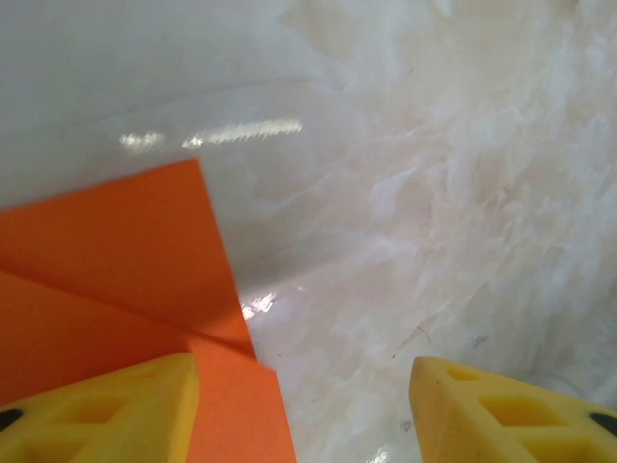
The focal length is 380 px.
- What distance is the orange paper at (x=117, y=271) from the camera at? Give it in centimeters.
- 8.4 centimeters
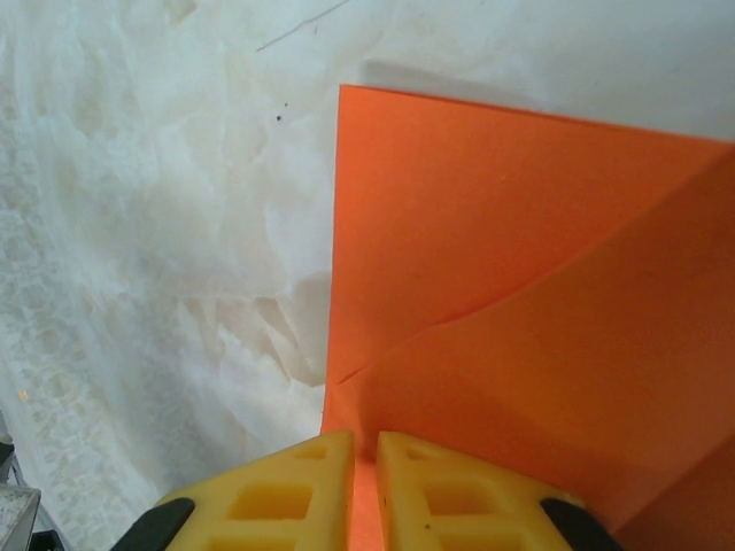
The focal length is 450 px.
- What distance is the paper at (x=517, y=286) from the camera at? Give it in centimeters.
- 6.5 centimeters
